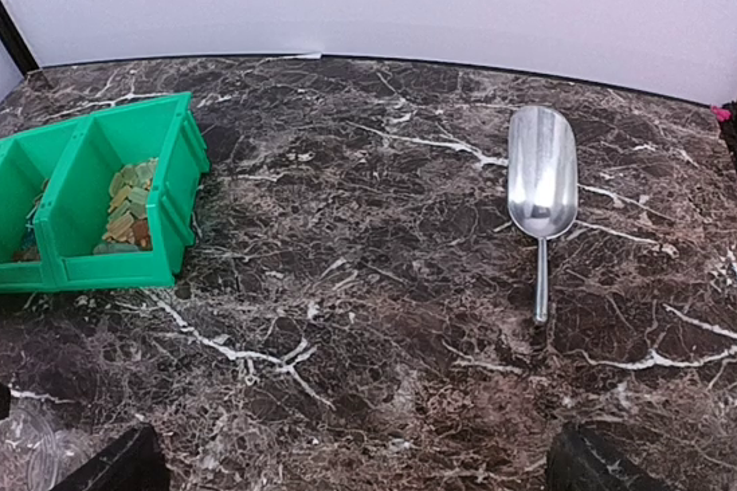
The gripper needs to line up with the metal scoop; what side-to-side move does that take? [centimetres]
Probably 14.1 cm right.
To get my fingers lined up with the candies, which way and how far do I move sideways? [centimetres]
23.0 cm left or so.
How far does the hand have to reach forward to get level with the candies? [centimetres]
About 32.6 cm.
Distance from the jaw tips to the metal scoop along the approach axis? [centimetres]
24.6 cm along the approach axis.
